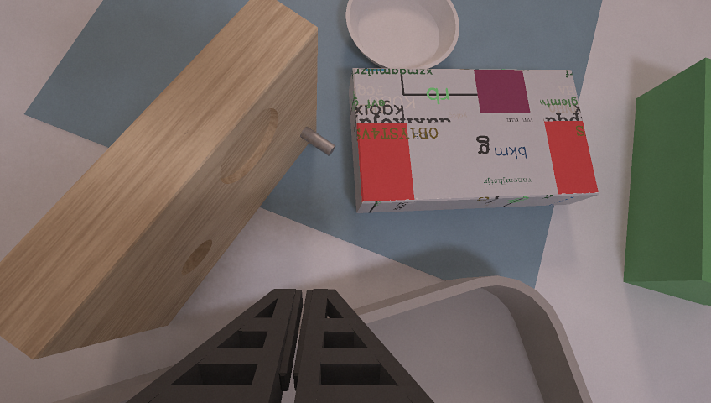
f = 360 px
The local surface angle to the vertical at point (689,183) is 0 deg.
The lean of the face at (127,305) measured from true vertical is 0 deg.
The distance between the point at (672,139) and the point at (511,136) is 94 millimeters.
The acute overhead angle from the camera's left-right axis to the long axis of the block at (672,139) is 75 deg.
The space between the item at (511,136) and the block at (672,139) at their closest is 38 millimeters.
